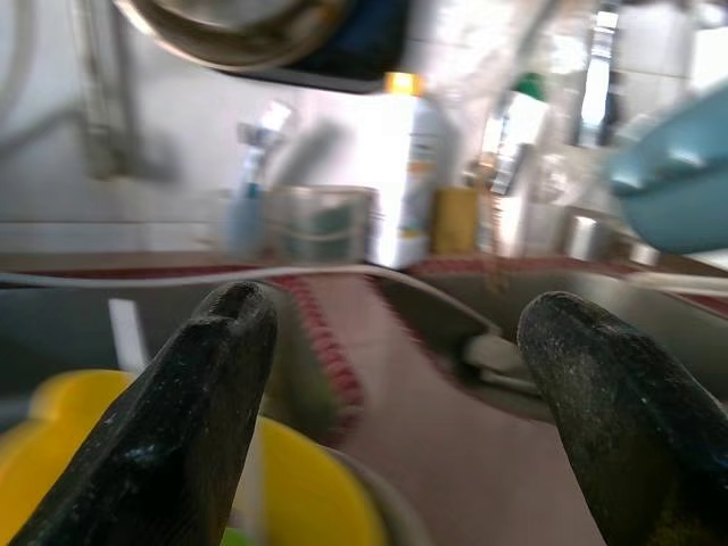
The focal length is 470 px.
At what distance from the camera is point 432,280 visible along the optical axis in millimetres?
596

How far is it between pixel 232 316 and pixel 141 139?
1.709ft

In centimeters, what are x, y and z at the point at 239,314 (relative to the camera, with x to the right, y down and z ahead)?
(-2.3, 0.8, 8.2)

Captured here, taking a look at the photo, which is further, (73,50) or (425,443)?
(73,50)

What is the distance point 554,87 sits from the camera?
55.2cm

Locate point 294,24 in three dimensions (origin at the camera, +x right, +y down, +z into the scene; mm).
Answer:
(-78, -255, 477)

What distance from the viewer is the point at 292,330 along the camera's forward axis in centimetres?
47.4

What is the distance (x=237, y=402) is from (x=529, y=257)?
64.7 centimetres

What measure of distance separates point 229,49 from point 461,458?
453mm

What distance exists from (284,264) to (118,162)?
0.209 m

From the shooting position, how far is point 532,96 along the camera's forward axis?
22.92 inches

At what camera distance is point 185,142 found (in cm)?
53.3

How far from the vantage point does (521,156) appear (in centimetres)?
57.8

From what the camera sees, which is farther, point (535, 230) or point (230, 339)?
point (535, 230)

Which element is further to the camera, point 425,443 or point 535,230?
point 535,230

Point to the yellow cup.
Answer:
(308, 489)

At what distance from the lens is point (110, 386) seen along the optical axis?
0.175 meters

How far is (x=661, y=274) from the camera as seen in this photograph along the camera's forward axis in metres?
0.606
